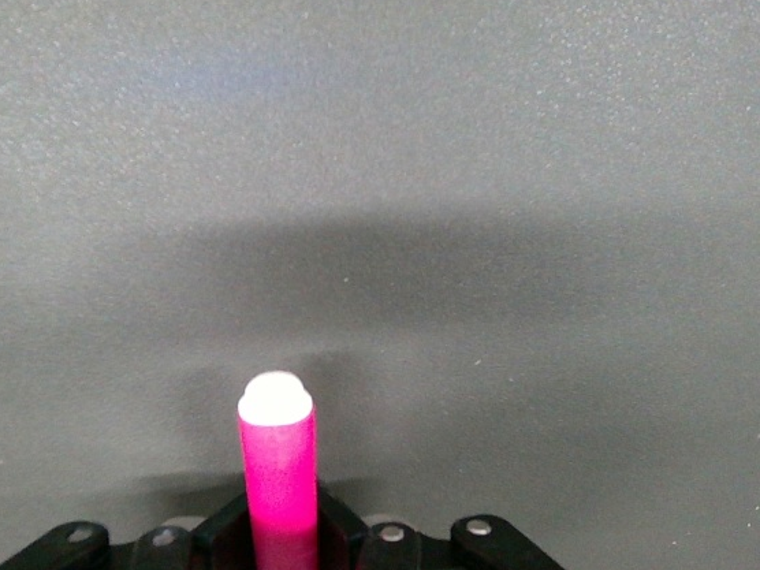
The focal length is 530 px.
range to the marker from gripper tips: 56 millimetres
